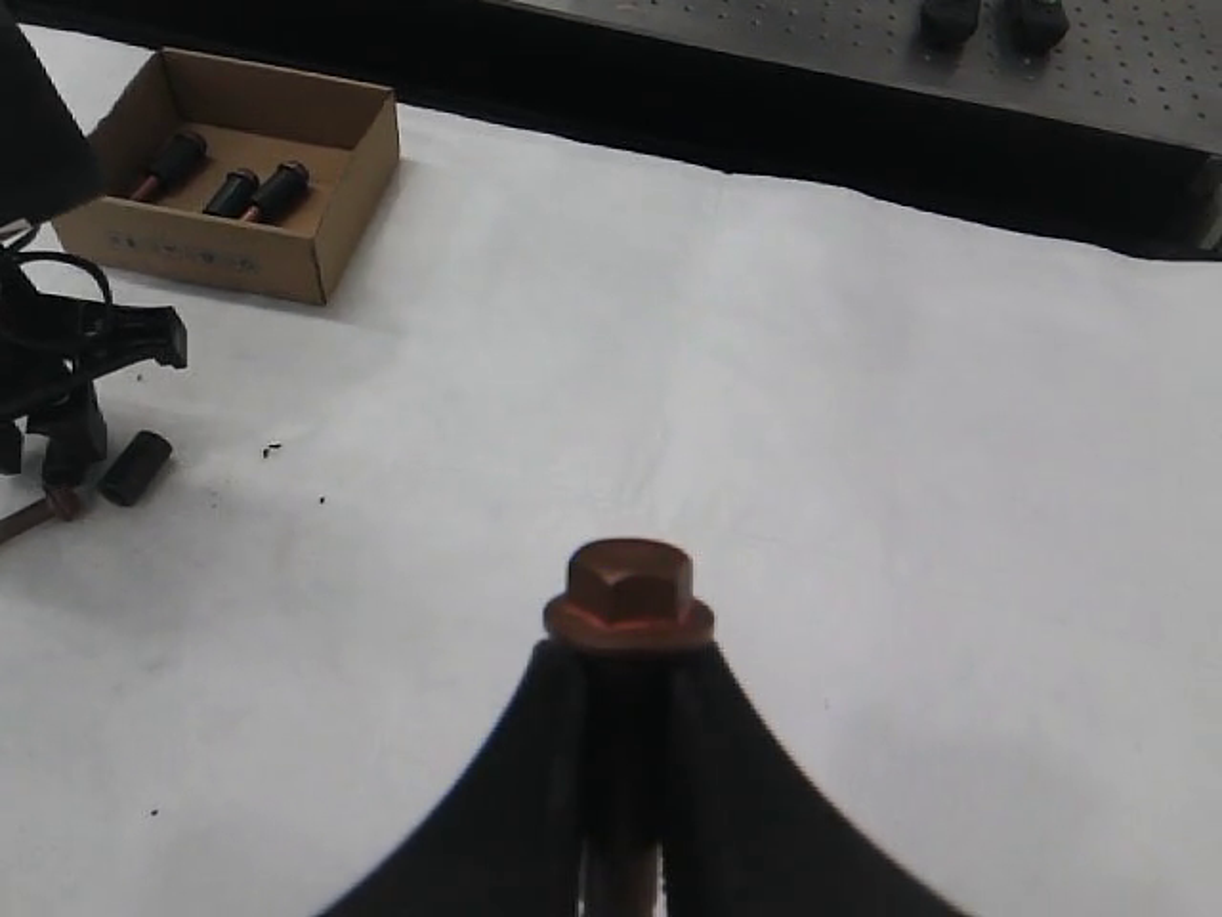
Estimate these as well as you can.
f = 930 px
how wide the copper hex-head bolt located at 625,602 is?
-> 0.016 metres.
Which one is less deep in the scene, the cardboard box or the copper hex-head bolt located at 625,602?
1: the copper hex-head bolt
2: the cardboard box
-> 1
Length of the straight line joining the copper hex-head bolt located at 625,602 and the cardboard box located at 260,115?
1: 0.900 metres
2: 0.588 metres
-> 2
